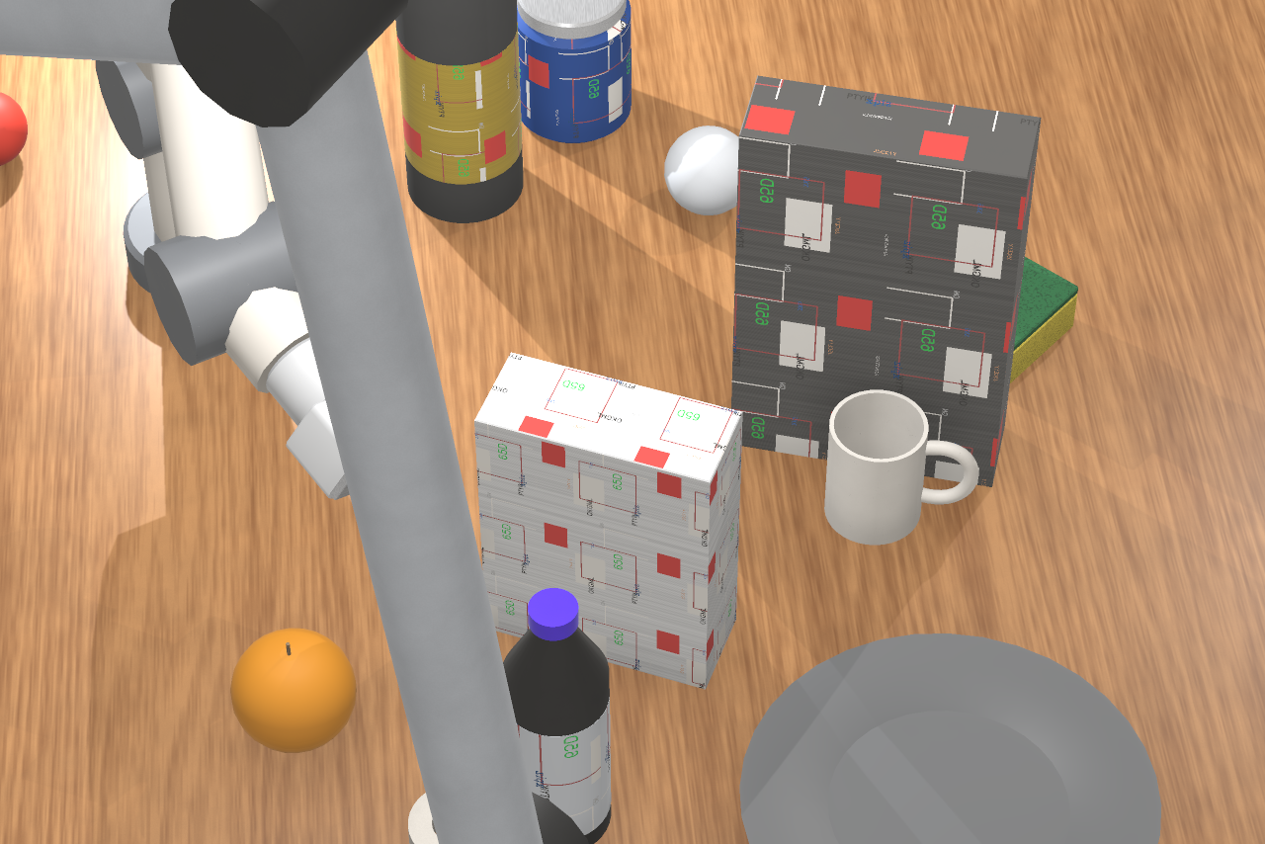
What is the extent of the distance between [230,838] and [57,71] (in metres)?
0.764

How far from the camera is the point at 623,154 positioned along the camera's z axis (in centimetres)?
250.9

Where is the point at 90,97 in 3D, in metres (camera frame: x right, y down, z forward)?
(-0.423, -0.253, 2.556)

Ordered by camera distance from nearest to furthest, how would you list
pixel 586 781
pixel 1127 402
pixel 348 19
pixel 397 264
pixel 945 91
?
pixel 348 19, pixel 397 264, pixel 586 781, pixel 1127 402, pixel 945 91

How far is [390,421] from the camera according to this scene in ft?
5.255

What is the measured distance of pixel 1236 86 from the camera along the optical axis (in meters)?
2.561

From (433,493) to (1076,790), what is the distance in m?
0.622

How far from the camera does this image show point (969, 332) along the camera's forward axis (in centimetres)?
217.0

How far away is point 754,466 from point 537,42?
38.6 cm

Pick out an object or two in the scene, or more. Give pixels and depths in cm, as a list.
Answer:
- bottle (563,711): 196.0 cm
- ball (704,170): 241.4 cm

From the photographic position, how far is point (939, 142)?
2.084 meters

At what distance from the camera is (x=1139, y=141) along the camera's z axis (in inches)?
99.12

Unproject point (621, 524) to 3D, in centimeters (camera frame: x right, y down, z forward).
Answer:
(-0.7, 6.4, 206.2)

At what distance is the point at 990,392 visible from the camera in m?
2.207

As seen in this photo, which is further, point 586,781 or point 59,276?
point 59,276

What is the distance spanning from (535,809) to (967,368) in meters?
0.515

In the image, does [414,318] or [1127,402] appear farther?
[1127,402]

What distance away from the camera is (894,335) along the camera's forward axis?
86.14 inches
